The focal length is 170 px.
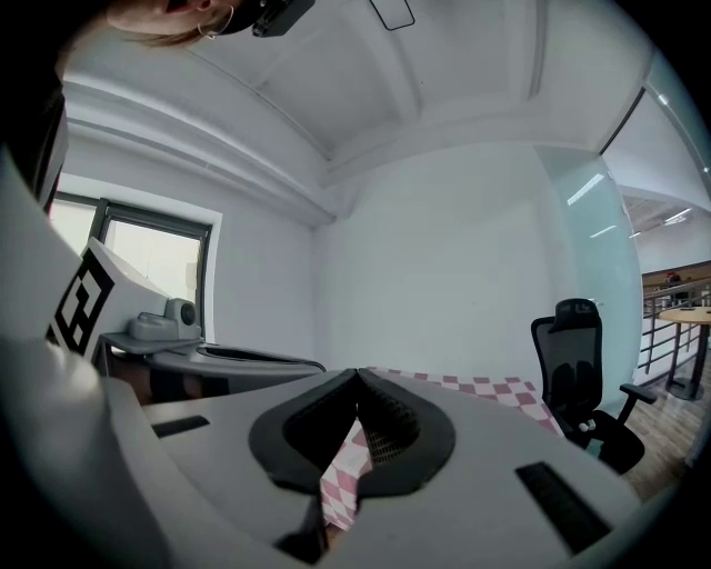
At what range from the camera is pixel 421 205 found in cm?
136.0

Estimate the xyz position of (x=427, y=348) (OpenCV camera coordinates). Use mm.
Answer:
(557, 526, 1261)

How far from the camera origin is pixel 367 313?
1535 millimetres

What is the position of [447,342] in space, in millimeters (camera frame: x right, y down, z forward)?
(695, 464, 1192)

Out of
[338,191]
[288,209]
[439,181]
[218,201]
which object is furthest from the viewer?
[338,191]

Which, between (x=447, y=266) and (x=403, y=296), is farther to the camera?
(x=403, y=296)

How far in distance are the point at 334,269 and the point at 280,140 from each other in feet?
5.27

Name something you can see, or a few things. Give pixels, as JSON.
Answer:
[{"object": "black office chair", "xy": [579, 372]}]

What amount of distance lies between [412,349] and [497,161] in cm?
182.9

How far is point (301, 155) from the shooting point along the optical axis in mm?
1704

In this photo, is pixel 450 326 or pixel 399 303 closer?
pixel 450 326

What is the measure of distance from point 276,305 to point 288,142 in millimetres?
1839

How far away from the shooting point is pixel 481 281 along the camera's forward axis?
111.2 cm

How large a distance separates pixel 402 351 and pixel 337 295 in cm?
83.7

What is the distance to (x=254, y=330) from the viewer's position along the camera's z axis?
1.23 metres

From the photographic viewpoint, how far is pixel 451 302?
3.968 feet

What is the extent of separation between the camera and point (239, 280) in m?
1.15

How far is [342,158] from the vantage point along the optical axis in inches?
76.70
